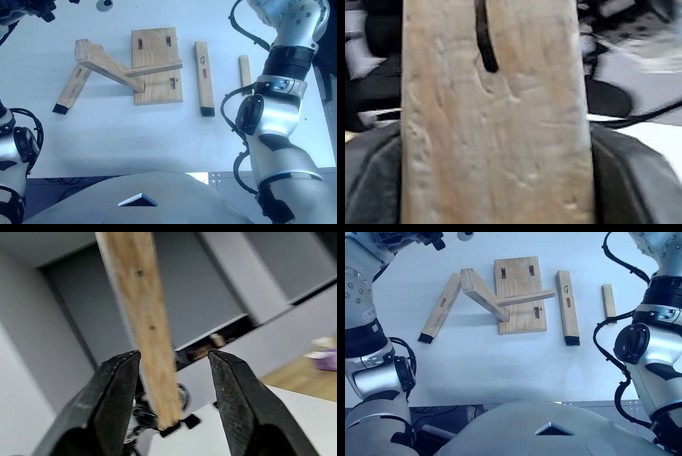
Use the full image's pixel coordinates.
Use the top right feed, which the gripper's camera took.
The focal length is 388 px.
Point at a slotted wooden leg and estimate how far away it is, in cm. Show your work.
Pixel: (497, 16)
Edge pixels: (403, 65), (581, 65)
Apparent size = 581 - 403 = 178 px
Physical size ≈ 3.8 cm
Distance = focal length × physical size / apparent size = 388 × 3.8 / 178 = 8.3 cm
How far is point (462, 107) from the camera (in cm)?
8.1
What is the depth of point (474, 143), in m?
0.08
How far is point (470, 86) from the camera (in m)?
0.08
